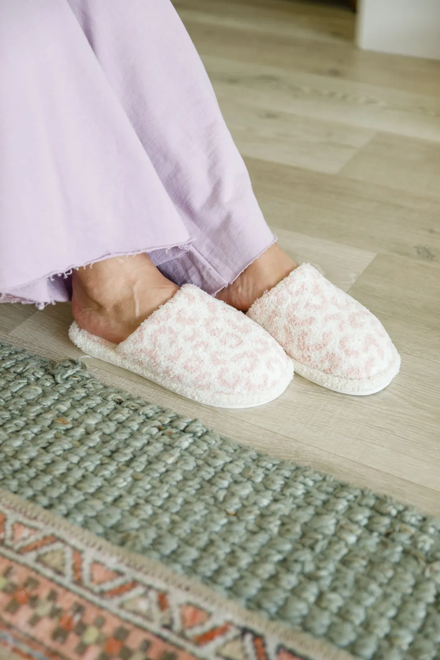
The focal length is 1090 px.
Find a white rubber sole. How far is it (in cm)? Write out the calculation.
Pixel: (165, 383)
Endpoints: (70, 339), (272, 401)
Apparent size = √((272 - 70)² + (401 - 339)²) = 211 px
Real size ≈ 21.7 cm
Depth = focal length × real size / apparent size = 1090 × 21.7 / 211 = 112.1 cm
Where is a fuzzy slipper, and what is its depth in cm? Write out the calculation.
Pixel: (199, 352)
Endpoints: (70, 326), (292, 371)
Apparent size = √((292 - 70)² + (371 - 326)²) = 227 px
Real size ≈ 22.7 cm
Depth = focal length × real size / apparent size = 1090 × 22.7 / 227 = 109.0 cm
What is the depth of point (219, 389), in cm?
107.5
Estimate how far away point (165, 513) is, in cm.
95.1
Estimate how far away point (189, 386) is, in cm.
108.7
